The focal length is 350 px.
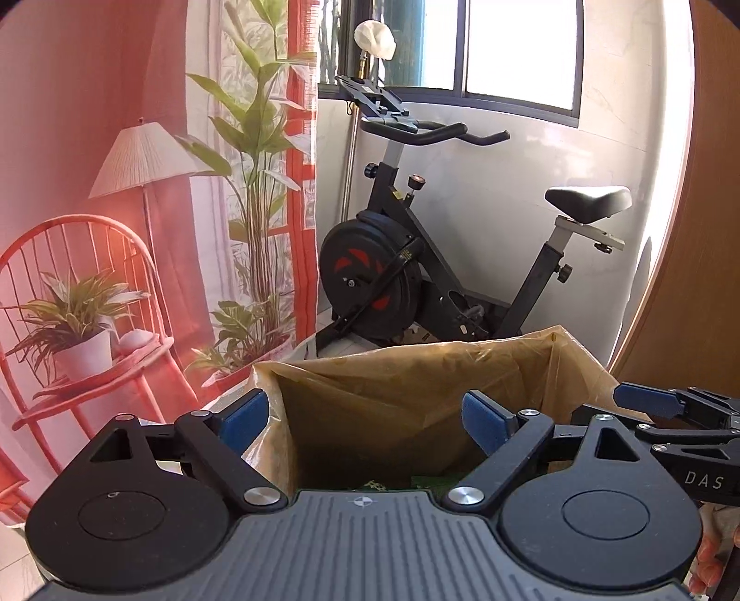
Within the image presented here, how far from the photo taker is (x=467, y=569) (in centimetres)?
4.0

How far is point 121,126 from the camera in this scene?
435mm

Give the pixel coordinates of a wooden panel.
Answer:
(703,231)

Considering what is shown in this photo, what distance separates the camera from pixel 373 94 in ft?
3.093

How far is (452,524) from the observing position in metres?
0.050

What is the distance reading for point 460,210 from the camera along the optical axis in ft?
3.965

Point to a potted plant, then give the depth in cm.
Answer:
(78,323), 49.4 cm

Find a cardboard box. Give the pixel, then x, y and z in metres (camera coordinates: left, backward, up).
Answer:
(416, 370), at (-0.045, -0.284, -0.049)

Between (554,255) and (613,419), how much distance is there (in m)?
0.856

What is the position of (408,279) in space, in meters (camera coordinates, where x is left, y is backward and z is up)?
(-0.148, -1.114, 0.103)

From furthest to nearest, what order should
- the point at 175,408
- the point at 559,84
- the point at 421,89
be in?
the point at 421,89 > the point at 559,84 > the point at 175,408

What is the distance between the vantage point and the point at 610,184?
80.5cm

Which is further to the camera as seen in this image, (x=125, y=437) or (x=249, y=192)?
(x=249, y=192)

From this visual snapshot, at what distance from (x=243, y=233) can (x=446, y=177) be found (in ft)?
2.584

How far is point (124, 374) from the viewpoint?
0.603m

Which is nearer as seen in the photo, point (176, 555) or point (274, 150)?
point (176, 555)

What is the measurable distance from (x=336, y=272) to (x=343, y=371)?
1.072m

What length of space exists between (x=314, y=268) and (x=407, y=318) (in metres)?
0.379

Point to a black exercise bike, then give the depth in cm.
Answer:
(416,277), 111.3 cm

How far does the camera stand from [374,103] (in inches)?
35.46

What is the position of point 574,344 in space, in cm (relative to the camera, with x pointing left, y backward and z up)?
(-20.7, -29.1, -3.2)

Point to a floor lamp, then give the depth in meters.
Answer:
(138, 162), 0.496 meters
